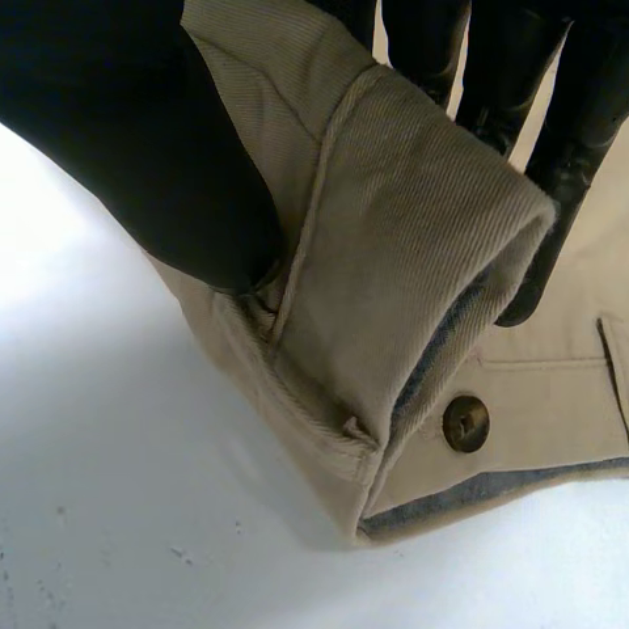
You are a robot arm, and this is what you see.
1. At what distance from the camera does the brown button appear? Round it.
17 cm
